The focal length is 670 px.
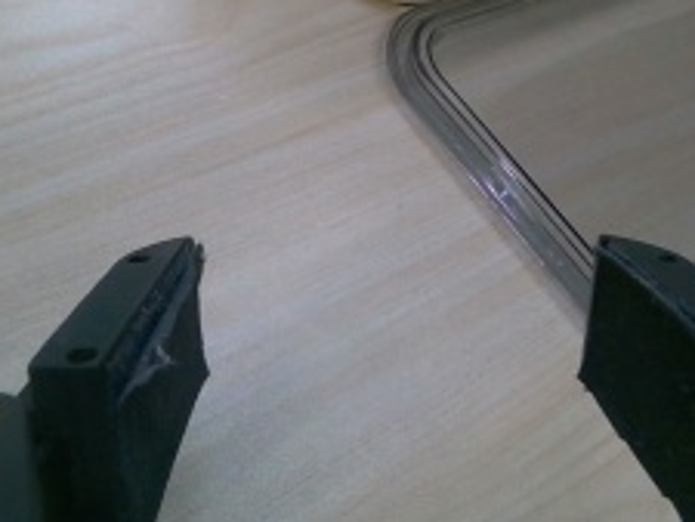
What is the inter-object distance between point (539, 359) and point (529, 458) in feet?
0.081

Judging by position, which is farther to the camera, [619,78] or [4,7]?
[619,78]

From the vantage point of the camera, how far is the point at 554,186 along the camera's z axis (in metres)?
0.194

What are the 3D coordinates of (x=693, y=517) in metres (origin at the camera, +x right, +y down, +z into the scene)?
(0.039, 0.029, 0.078)

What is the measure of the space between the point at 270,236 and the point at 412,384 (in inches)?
1.88

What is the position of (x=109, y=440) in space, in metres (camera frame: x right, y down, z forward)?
(-0.025, 0.018, 0.069)

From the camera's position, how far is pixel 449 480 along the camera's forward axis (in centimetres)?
14.3

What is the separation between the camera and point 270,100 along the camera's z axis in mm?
180

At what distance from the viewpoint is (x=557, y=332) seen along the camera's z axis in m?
0.170

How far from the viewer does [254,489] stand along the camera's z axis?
0.432 ft

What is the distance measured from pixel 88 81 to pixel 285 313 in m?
0.079

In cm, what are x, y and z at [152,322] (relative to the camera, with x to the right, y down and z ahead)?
(-2.4, 0.8, 8.1)

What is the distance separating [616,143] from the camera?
0.689ft

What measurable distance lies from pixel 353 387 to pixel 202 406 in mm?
33

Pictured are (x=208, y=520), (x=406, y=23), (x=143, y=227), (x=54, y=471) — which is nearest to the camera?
(x=54, y=471)

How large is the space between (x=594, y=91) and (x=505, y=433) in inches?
4.93

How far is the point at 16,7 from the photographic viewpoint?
0.562ft

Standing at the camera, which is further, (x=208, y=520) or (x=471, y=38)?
(x=471, y=38)

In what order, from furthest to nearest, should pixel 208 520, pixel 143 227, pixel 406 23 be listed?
pixel 406 23
pixel 143 227
pixel 208 520

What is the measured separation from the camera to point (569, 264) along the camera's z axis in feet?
0.594

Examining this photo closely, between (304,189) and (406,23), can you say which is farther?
(406,23)

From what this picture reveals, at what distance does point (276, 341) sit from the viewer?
0.485 feet

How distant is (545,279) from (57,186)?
0.403 feet
